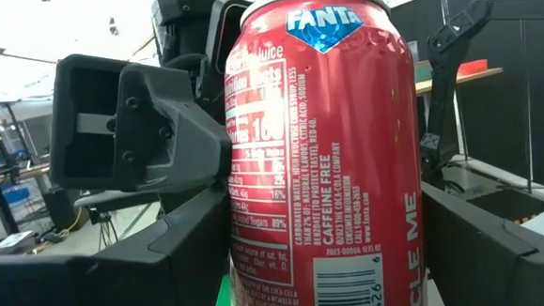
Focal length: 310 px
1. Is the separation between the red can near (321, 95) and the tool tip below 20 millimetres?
nope
